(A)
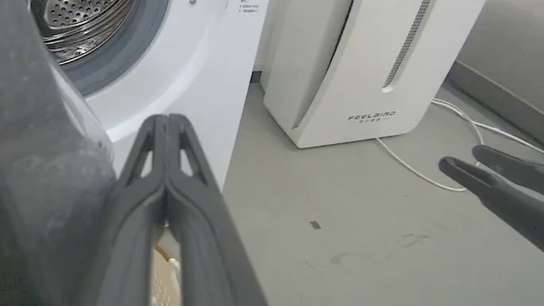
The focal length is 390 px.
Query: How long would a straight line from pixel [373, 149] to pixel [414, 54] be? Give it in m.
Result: 0.284 m
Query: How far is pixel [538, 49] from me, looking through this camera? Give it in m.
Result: 1.253 m
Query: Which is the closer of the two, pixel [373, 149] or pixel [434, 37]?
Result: pixel [434, 37]
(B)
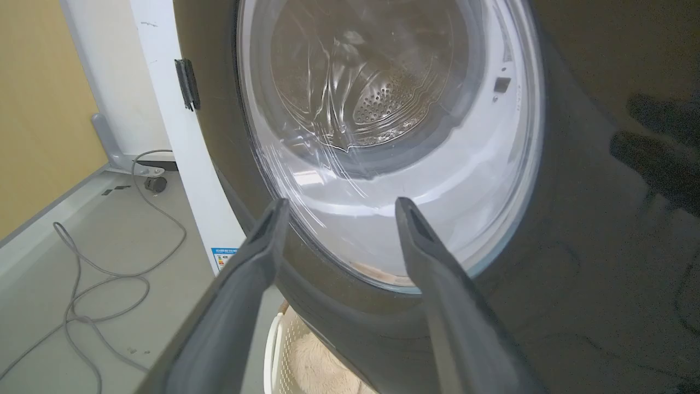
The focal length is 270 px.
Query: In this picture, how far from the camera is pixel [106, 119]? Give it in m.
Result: 0.892 m
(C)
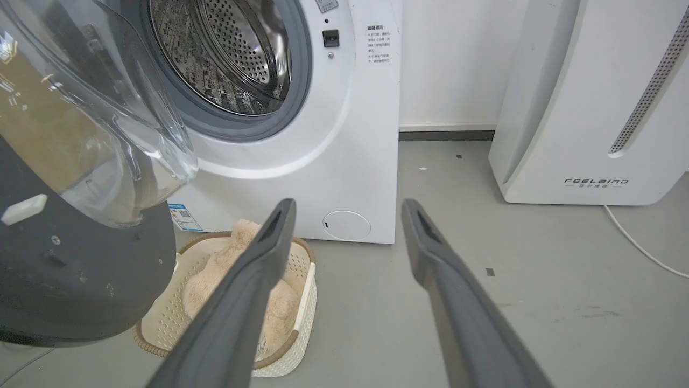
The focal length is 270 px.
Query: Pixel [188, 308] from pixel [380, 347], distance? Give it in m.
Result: 0.377 m
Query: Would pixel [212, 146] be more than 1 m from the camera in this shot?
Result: nope
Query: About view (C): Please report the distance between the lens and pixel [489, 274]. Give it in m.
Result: 0.589 m
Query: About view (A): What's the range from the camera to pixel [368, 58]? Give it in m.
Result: 0.896 m
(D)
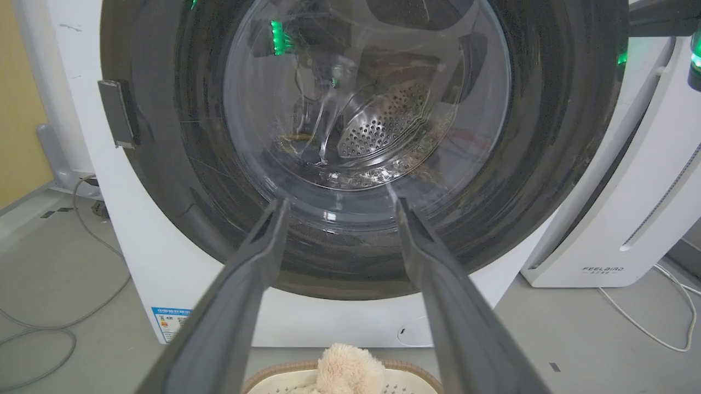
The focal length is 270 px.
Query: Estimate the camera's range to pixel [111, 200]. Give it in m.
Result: 0.318 m
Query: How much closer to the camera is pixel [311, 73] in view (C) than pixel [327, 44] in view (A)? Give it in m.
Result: 0.467 m
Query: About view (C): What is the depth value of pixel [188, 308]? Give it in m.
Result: 0.499 m
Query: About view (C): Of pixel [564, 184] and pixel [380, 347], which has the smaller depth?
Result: pixel [380, 347]
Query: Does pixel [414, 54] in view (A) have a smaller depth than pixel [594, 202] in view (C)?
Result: nope
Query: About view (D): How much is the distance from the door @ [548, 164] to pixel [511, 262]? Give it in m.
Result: 0.205 m
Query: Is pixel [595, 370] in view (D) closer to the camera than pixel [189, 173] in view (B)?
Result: nope
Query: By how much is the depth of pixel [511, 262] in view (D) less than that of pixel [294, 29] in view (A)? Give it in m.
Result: 0.529 m
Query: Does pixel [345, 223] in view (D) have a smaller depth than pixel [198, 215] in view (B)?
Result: yep
